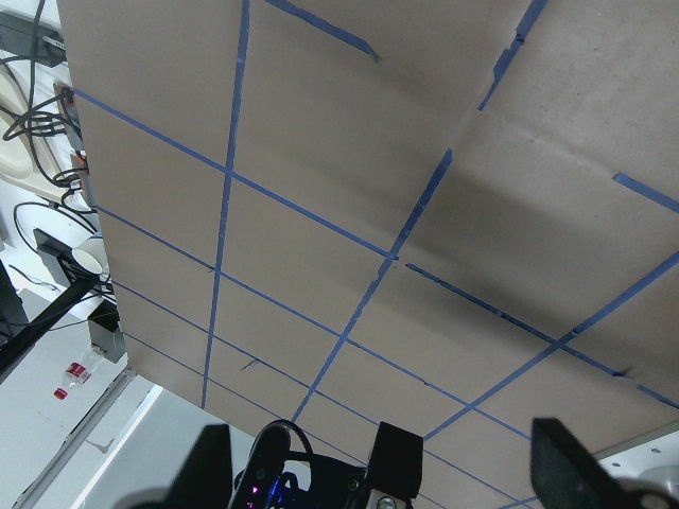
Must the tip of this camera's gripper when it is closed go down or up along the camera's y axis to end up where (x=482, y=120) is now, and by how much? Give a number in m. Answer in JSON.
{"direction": "up", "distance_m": 0.182}

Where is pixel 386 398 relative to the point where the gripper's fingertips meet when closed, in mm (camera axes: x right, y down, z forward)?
(65, 212, 749)

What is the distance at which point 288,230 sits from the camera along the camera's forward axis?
2.230 feet

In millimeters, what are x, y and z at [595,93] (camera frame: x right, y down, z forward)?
(204, -129, 400)

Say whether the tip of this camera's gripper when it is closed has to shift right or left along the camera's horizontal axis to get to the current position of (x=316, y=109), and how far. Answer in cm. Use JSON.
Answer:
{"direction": "left", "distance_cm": 4.1}

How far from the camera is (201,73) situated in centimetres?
54.6

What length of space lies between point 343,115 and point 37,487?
49.35 inches

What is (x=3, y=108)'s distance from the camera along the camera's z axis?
811mm

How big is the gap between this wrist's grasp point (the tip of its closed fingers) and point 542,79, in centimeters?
35.6

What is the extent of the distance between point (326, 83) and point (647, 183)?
31.3cm

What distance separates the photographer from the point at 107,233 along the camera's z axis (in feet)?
2.920

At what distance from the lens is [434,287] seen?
64.3cm

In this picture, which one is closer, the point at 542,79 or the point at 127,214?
the point at 542,79

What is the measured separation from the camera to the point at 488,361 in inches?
27.80

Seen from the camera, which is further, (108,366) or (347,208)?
(108,366)

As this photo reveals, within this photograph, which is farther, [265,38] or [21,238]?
[21,238]

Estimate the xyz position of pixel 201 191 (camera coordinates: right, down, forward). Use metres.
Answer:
(-0.205, -0.085, 0.696)

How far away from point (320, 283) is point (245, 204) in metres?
0.164

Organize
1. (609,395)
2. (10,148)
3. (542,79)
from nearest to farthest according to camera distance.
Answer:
(542,79) → (609,395) → (10,148)

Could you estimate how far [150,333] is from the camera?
115.3 centimetres

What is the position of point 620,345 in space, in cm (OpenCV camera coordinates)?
(32.7, 11.2, 58.3)

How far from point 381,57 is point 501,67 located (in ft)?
0.353

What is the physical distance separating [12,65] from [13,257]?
2.575 ft

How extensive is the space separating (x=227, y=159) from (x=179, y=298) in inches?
17.02

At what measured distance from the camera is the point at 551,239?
517 mm

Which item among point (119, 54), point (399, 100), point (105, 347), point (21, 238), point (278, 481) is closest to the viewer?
point (278, 481)

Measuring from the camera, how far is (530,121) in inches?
17.22
